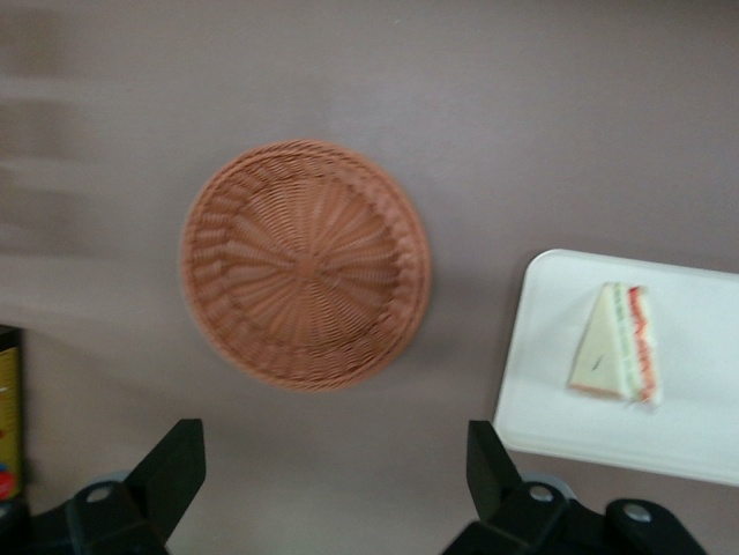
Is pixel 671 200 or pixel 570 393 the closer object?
pixel 671 200

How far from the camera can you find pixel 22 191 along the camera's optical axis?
0.584 metres

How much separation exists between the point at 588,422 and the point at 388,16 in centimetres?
55.4

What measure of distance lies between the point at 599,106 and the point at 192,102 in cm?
47.9

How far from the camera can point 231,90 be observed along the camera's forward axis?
535mm

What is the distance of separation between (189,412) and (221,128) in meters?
0.385

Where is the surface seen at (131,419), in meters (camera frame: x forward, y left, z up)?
(0.637, 0.346, -0.194)

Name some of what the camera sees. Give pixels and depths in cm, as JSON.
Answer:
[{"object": "cream tray", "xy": [694, 429], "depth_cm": 56.9}, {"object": "reddish-brown wicker basket", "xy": [306, 264], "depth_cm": 55.4}, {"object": "sandwich", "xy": [618, 345], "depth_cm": 49.1}]

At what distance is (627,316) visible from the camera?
513 millimetres

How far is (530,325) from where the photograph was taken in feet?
1.835

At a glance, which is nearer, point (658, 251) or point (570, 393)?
point (658, 251)

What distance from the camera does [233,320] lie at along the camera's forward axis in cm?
56.9

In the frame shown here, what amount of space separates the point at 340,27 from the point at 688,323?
0.545m

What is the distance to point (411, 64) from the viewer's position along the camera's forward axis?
1.681 ft

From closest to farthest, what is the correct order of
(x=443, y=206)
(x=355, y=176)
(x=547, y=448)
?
(x=355, y=176)
(x=443, y=206)
(x=547, y=448)

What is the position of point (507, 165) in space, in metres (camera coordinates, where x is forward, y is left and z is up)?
(0.525, -0.159, 0.138)

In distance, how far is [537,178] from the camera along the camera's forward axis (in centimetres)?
52.6

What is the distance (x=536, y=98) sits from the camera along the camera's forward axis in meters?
0.509
